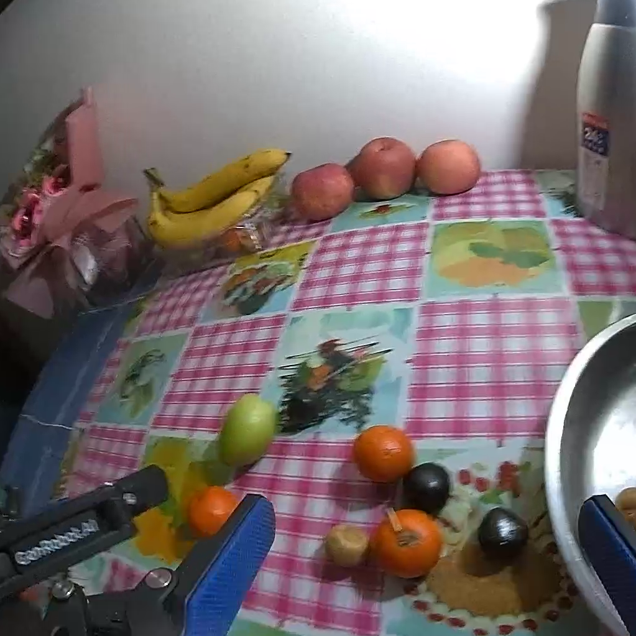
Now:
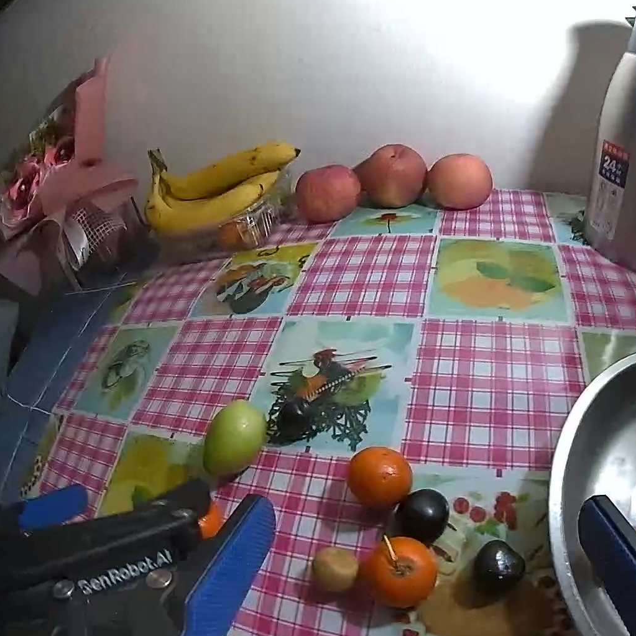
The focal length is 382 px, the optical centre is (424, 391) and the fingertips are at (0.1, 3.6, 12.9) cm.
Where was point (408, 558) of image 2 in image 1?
[412, 530]
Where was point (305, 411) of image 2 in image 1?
[313, 400]
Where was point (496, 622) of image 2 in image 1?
[504, 590]
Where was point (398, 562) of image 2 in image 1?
[401, 533]
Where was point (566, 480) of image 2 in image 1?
[563, 447]
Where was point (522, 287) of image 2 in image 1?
[516, 263]
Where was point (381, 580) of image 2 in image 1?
[388, 552]
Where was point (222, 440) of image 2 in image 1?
[235, 434]
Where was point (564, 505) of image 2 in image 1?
[562, 471]
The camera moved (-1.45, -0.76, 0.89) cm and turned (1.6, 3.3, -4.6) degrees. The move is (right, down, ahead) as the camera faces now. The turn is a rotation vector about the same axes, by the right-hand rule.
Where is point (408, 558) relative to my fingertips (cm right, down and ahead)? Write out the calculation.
Same point in image 1: (412, 530)
Lens distortion: small
Corrected for the turn = (412, 530) rotated by (-1.6, -3.3, 4.6) degrees = (378, 541)
Shift in x = 378 − 408 = -30 px
Pixels from centre = 378 − 424 = -46 px
Depth = (focal length × move right − pixels from centre × move ahead) / shift = (382 × (-1.45) − (-46) × 0.89) / (-30) = (-553.9 − (-40.94)) / (-30) = -512.96 / (-30) = 17.1 cm
Right of the camera ≈ -0.8 cm
Down from the camera ≈ 8.0 cm
From the fingertips = (right, down, depth) − fingertips = (-0.8, 8.0, 17.1) − (0.1, 3.6, 12.9) = (-0.9, 4.4, 4.2) cm
Would the fingertips close on that exact spot? no
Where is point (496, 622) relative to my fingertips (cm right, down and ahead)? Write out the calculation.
Same point in image 1: (504, 590)
Lens distortion: too large to triangulate
Estimated depth ≈ 17.2 cm
Right of the camera ≈ 3.8 cm
Down from the camera ≈ 12.2 cm
From the fingertips = (right, down, depth) − fingertips = (3.8, 12.2, 17.2) − (0.1, 3.6, 12.9) = (3.7, 8.6, 4.3) cm
Would the fingertips close on that exact spot? no
